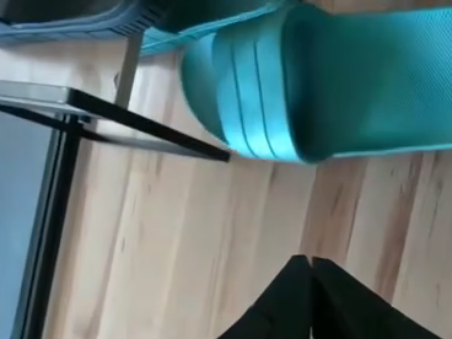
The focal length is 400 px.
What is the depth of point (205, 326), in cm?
39.6
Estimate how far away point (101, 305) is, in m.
0.462
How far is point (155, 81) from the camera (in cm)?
44.9
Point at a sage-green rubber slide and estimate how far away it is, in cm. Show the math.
Location: (316, 86)
Endpoints: (367, 14), (367, 155)
Span in the image = 155 − 14 = 141 px
Actual span ≈ 8.1 cm
Depth = focal length × actual span / span in the image = 400 × 8.1 / 141 = 23.0 cm
